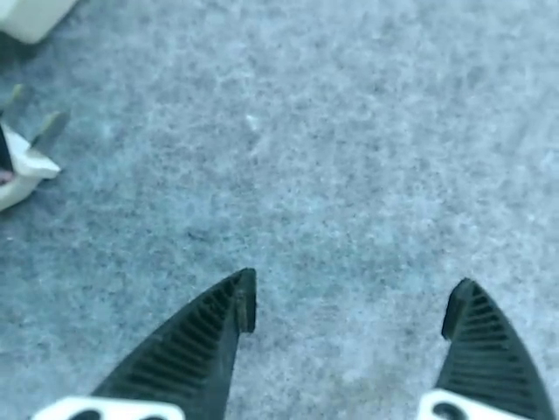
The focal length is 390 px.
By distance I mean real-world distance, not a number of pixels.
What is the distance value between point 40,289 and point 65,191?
0.032 meters

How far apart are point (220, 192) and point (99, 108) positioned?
44 mm

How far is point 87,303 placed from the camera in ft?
0.405

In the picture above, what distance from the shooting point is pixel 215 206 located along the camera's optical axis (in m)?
0.124

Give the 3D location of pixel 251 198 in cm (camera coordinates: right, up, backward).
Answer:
(-1.2, 0.4, -12.4)

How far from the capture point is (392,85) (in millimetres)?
124

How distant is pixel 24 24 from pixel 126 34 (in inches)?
1.08

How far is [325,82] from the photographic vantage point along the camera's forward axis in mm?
123

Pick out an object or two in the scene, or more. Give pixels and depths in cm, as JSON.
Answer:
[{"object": "bare grey desk", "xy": [350, 131], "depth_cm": 12.4}]

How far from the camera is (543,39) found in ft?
0.413

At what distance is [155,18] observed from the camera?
0.119 meters

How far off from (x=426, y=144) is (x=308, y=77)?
0.141 feet

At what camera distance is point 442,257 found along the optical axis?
0.421 feet

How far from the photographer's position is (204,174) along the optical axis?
4.83 inches

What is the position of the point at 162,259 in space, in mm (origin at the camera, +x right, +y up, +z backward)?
(-40, -16, -124)
